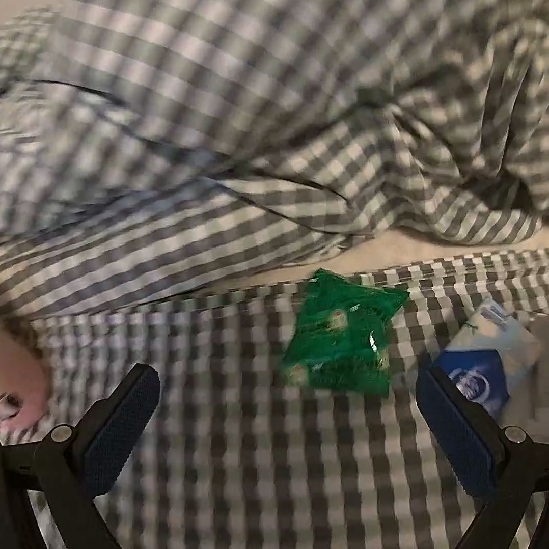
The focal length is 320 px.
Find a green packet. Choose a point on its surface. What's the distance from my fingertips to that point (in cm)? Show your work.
Where the fingertips would meet: at (285, 360), depth ≈ 13.1 cm
Green packet: at (341, 334), depth ≈ 18.5 cm
Ahead = object depth − fingertip depth = 18.5 − 13.1 = 5.4 cm
Right of the fingertips ≈ 3.4 cm
Down from the fingertips ≈ -0.1 cm
Total distance = √(ahead² + right² + down²) = √(5.4² + 3.4² + (-0.1)²) = 6.4 cm
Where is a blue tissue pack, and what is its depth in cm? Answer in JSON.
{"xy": [489, 355], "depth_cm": 14.7}
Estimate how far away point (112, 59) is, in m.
0.099
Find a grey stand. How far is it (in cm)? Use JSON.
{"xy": [548, 378], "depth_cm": 14.0}
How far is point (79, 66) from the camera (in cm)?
10.0
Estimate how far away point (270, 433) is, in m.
0.168
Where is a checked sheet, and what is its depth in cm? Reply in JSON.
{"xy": [247, 490], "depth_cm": 14.8}
